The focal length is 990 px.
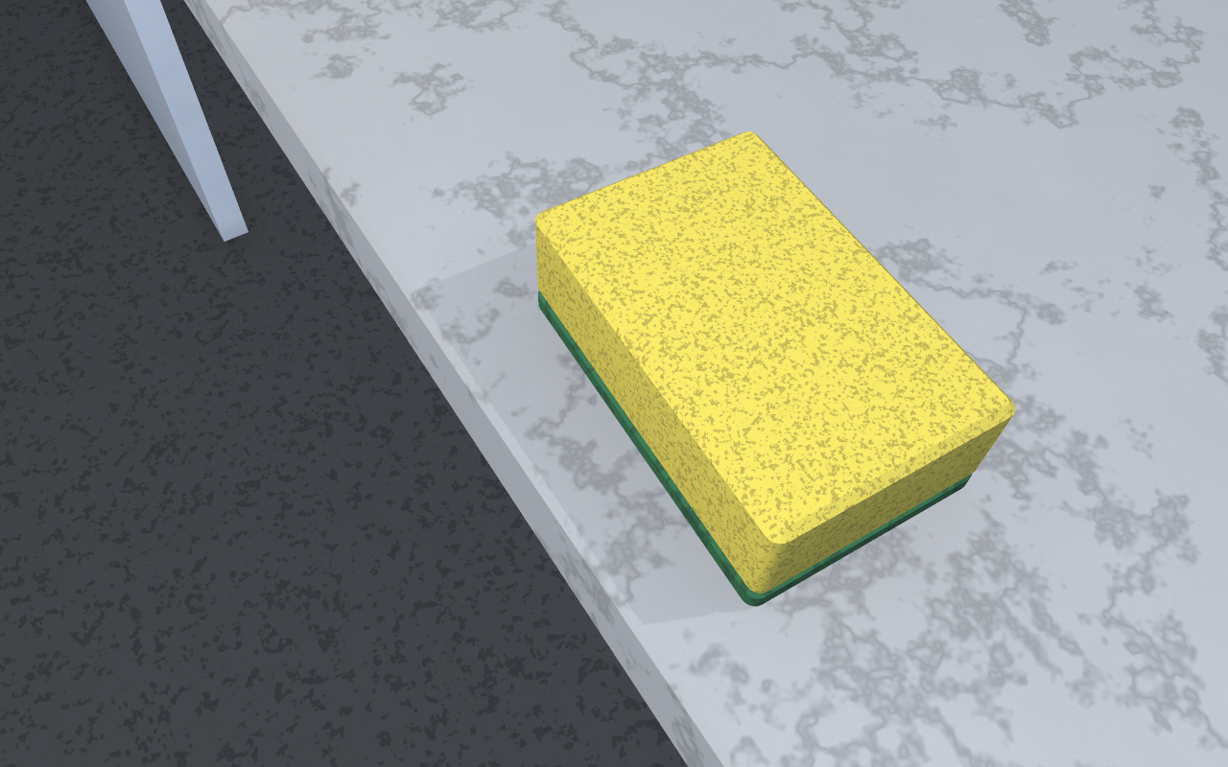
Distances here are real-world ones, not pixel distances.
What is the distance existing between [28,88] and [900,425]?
163.5cm

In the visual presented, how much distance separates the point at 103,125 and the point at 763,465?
1.511m

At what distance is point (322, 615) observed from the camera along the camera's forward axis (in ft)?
3.389

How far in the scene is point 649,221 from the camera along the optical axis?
0.221 m

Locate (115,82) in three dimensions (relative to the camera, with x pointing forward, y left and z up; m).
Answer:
(1.485, 0.744, 0.449)

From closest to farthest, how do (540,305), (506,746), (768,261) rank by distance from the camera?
(768,261)
(540,305)
(506,746)

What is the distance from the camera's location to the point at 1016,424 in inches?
9.22

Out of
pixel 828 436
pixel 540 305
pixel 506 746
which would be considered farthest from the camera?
pixel 506 746

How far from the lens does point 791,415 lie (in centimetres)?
19.4

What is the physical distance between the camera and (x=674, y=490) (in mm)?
215

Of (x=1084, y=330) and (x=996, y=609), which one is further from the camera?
(x=1084, y=330)

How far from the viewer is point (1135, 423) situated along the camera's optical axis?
23.6cm

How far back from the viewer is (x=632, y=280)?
212mm

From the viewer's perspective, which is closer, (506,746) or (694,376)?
(694,376)

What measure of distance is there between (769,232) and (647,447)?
0.180 ft

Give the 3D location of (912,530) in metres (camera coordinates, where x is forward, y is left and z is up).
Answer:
(0.217, -0.065, -0.032)

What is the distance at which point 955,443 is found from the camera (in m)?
0.193

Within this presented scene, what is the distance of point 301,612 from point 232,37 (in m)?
0.832

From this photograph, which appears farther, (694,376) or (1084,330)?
(1084,330)

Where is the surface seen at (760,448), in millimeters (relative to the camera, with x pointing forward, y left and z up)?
(189, -28, -12)

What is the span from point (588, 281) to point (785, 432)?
0.176 ft

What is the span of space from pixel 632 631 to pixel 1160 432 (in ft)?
0.441

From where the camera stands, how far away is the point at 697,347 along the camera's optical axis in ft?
0.663
